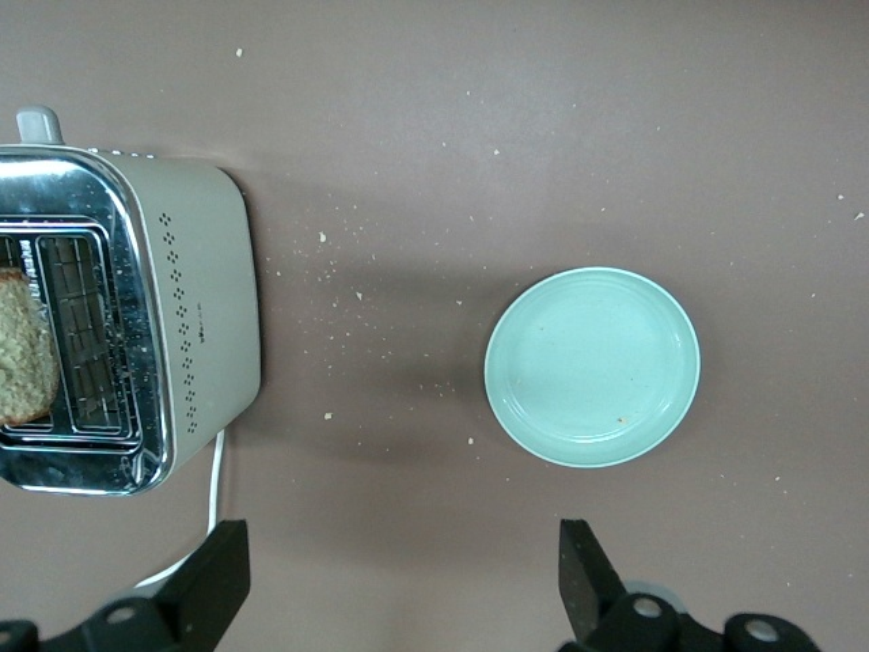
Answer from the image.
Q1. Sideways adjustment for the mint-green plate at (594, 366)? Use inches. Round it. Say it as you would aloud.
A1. Right by six inches.

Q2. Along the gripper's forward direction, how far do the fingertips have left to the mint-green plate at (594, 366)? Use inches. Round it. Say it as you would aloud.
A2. Fourteen inches.

